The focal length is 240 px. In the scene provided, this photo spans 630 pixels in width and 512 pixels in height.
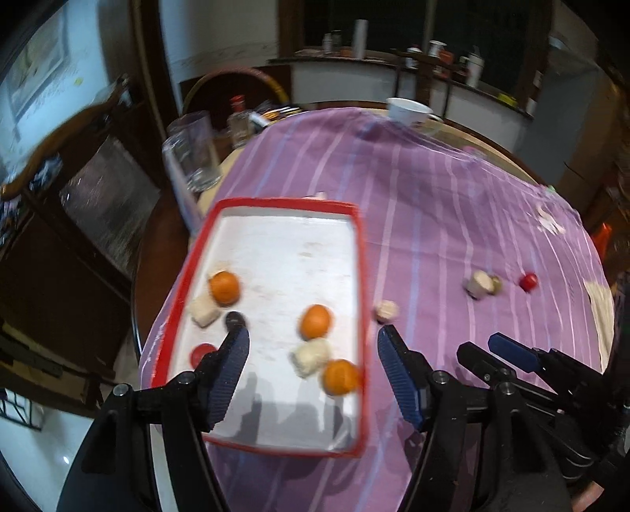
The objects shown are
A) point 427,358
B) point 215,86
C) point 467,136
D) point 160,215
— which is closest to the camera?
point 427,358

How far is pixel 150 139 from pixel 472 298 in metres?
1.590

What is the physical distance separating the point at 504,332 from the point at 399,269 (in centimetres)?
17.6

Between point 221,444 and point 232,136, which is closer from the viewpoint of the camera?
point 221,444

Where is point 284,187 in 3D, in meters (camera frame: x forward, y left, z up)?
(0.378, 0.048, 0.126)

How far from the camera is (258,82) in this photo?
1202mm

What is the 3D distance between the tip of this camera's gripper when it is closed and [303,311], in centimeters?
13.2

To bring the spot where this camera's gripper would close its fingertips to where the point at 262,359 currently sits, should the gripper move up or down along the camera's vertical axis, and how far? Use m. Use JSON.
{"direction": "down", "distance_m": 0.061}

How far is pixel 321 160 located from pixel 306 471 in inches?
17.19

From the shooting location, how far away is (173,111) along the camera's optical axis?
1.151 metres

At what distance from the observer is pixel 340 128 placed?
0.441 m

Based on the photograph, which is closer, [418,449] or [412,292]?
[418,449]

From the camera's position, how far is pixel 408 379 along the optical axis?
7.8cm

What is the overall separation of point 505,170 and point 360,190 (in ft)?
1.715

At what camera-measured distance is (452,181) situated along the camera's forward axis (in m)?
0.416

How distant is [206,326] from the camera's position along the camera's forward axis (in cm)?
24.8

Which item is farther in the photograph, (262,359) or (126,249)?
(126,249)

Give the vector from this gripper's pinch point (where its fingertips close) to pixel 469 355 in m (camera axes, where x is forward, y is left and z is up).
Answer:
(0.009, -0.112, -0.030)

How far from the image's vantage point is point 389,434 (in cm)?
18.5

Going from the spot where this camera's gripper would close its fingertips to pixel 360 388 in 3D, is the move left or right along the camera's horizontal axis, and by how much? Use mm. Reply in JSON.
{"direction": "right", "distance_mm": 43}

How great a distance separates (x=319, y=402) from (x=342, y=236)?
210 millimetres

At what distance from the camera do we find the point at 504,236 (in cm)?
33.3

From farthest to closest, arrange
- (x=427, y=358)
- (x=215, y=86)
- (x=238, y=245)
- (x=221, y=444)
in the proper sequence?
(x=215, y=86) → (x=238, y=245) → (x=427, y=358) → (x=221, y=444)

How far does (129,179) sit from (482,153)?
39.11 inches

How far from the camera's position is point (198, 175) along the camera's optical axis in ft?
1.407

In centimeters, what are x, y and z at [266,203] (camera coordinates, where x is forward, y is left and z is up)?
(33.2, 6.7, 8.7)

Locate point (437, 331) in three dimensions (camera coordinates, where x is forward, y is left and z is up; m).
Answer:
(0.247, -0.143, -0.076)
